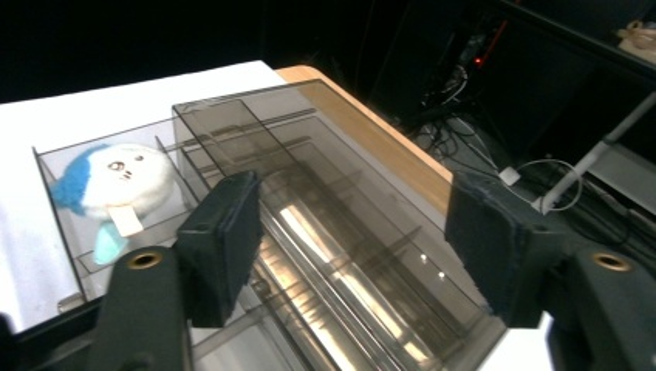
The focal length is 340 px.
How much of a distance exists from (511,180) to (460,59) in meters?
0.646

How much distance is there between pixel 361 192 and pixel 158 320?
0.243 metres

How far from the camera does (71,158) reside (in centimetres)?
20.1

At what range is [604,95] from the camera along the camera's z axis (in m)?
1.231

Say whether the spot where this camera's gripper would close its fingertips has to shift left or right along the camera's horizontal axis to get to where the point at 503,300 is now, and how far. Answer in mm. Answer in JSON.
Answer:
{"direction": "right", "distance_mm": 31}

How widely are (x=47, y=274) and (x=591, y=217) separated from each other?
1.955m

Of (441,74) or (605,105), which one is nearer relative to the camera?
(605,105)

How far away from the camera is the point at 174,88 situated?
42.1cm

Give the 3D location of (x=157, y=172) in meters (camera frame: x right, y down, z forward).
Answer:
(-0.097, -0.007, 0.191)

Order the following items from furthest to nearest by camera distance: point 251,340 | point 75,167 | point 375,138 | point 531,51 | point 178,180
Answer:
point 531,51 → point 375,138 → point 251,340 → point 178,180 → point 75,167

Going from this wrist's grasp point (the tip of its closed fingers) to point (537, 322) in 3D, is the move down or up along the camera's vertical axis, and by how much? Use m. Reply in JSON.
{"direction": "down", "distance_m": 0.024}

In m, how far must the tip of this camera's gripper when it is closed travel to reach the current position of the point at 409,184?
0.166

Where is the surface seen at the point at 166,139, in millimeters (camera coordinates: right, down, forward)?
(-113, -32, 235)

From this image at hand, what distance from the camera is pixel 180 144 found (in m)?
0.242

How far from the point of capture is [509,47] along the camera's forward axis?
1627 millimetres

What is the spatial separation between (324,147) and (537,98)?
1.498 metres

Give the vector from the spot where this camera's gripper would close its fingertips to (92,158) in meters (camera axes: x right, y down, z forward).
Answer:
(-0.138, -0.021, 0.071)

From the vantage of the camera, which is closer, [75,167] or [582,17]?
[75,167]

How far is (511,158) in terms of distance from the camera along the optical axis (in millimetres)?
1629

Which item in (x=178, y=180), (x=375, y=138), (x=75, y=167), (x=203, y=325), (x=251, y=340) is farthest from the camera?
(x=375, y=138)

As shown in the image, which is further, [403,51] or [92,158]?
[403,51]

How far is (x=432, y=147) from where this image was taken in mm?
1682

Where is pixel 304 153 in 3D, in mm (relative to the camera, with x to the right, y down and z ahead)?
(-22, -29, 316)

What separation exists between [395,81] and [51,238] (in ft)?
4.477

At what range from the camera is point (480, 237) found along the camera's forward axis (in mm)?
83

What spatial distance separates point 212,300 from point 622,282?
0.077m

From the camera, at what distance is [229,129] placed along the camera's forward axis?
230 mm
